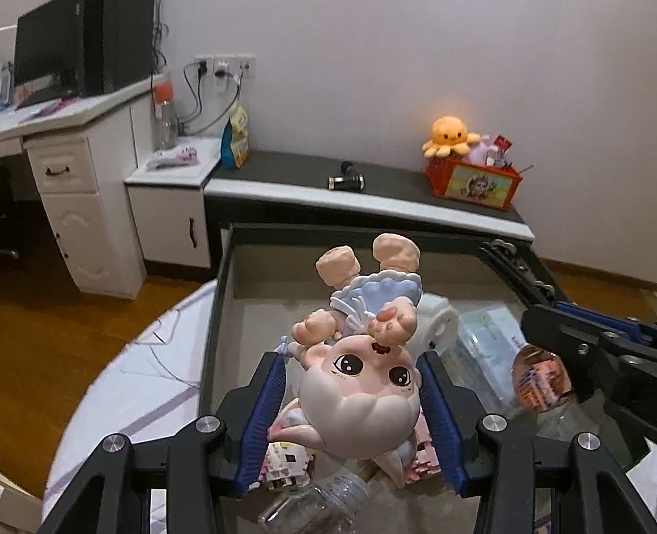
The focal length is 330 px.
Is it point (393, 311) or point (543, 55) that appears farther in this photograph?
point (543, 55)

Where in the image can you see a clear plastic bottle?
(312,518)

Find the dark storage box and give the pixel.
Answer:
(226, 297)

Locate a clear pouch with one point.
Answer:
(490, 346)

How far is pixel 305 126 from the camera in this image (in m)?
1.221

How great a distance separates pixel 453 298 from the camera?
0.294m

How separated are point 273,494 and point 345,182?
1008 mm

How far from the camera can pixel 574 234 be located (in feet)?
4.848

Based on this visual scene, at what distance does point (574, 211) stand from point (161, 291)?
1.998 meters

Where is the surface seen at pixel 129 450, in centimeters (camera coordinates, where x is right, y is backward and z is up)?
(-5.1, -6.3, -4.5)

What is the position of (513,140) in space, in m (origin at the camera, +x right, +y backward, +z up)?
(0.788, -1.194, 0.551)

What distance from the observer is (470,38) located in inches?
37.16

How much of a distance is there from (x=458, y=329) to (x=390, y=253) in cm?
14.0

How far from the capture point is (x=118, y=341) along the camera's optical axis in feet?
3.253

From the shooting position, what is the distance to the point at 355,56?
3.397 ft

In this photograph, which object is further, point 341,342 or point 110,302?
point 110,302

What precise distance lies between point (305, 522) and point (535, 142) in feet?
5.107

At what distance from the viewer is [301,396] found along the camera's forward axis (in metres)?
0.092

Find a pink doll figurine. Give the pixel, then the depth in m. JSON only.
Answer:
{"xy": [364, 383], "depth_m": 0.089}

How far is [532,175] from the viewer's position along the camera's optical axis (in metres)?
1.286
